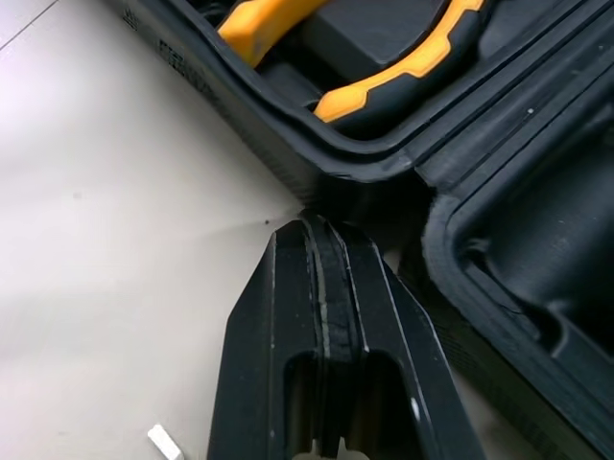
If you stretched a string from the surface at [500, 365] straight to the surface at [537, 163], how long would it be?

Close to 4.4 centimetres.

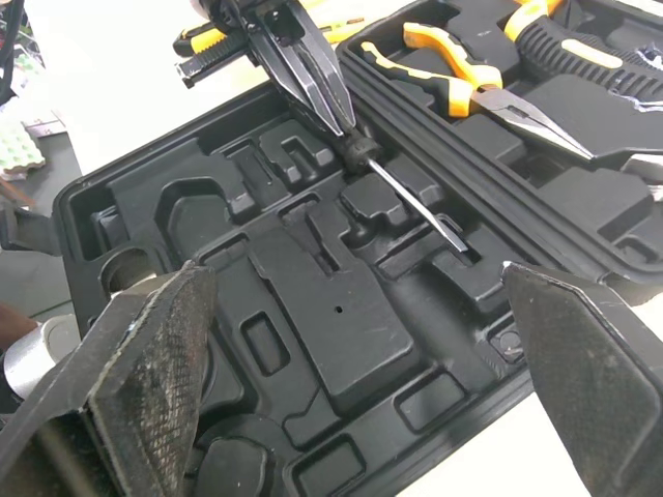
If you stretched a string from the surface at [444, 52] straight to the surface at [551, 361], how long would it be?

Close to 22.8 centimetres.

